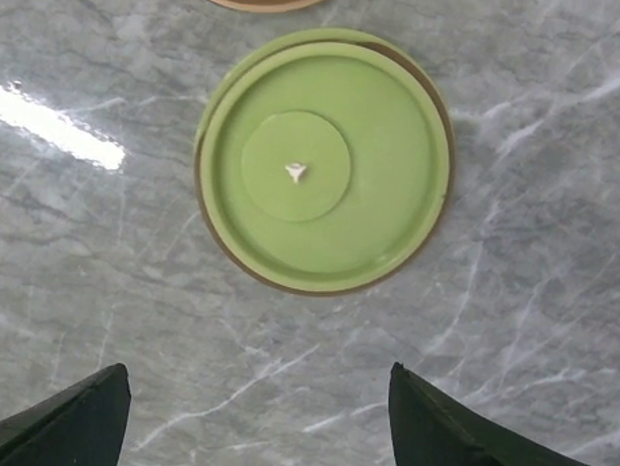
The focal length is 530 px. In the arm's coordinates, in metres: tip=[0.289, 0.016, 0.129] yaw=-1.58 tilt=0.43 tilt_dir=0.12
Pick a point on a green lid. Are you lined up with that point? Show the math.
Green lid: pixel (325, 152)
Going straight down, the gripper lands at: (278, 247)
Error right in the image ≈ 0.020 m
Error up in the image ≈ 0.044 m
Image right, in the arm's axes = (cos(yaw), sin(yaw)) = (cos(-1.58), sin(-1.58)) = (-0.009, -1.000)
Image up, in the arm's axes = (-sin(yaw), cos(yaw)) = (1.000, -0.009)
Move = error right × image right + error up × image up = 0.020 × (-0.009, -1.000) + 0.044 × (1.000, -0.009) = (0.044, -0.020) m
Goal = tip + move = (0.289, 0.016) + (0.044, -0.020) = (0.333, -0.004) m
Length of the move = √(0.044² + (-0.020)²) = 0.048 m
Lined up (within 0.02 m)? 0.048 ≥ 0.02, so no
